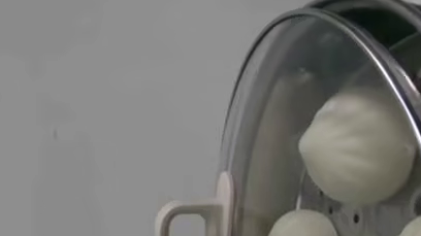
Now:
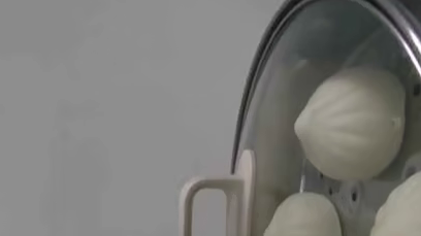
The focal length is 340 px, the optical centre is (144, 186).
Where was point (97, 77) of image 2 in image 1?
[90, 78]
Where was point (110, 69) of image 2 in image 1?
[104, 70]
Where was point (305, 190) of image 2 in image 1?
[303, 207]
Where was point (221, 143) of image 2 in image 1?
[215, 150]
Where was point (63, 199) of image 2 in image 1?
[51, 202]
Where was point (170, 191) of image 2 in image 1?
[162, 197]
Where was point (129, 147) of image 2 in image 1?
[121, 151]
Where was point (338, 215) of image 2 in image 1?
out of view
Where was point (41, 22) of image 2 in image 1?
[33, 17]
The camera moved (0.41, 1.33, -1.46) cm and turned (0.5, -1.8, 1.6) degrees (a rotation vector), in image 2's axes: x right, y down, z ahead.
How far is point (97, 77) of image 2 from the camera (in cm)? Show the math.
In image 1: (90, 78)
Lens distortion: small
Corrected for the turn = (90, 78) rotated by (-0.5, 1.8, -1.6) degrees = (98, 83)
Parallax in y = 83 - 77 = 6 px, too small to triangulate
Depth by eye: about 55.9 cm
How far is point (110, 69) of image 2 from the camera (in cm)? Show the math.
In image 1: (104, 70)
Lens distortion: small
Corrected for the turn = (104, 70) rotated by (-0.5, 1.8, -1.6) degrees = (112, 75)
Parallax in y = 75 - 69 = 6 px, too small to triangulate
Depth by eye: about 55.9 cm
